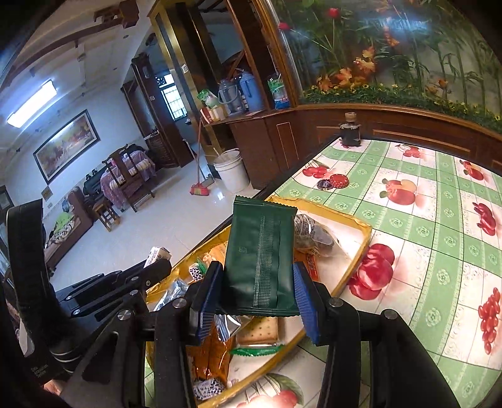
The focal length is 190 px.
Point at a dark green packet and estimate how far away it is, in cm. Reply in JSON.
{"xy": [257, 287], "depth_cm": 11.2}
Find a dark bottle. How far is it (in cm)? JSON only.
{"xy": [349, 131], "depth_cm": 44.9}
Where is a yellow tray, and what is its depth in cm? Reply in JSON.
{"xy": [353, 233], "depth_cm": 23.3}
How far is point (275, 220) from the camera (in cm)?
13.6
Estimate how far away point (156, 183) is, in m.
3.333
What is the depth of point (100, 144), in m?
3.302
